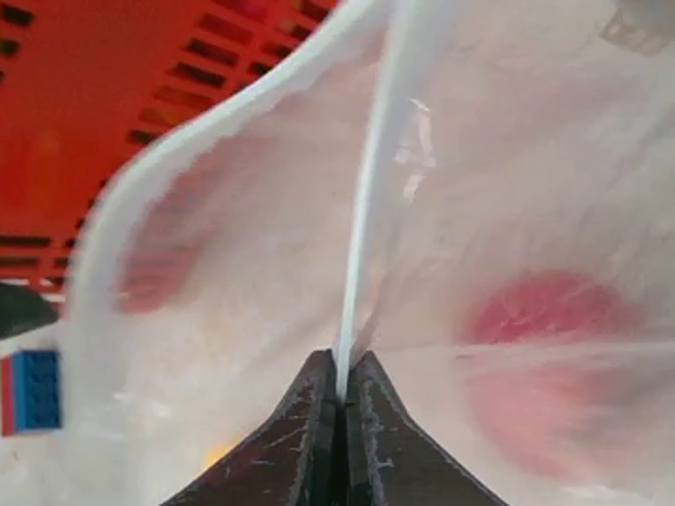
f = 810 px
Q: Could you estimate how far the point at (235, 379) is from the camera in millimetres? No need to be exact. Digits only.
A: 519
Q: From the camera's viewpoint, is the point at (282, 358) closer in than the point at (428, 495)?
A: no
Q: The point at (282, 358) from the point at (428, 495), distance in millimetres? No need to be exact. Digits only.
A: 408
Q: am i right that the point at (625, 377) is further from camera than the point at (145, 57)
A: no
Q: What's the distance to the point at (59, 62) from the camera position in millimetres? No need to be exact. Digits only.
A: 383
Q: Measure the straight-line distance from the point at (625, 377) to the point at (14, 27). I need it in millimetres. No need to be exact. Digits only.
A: 302
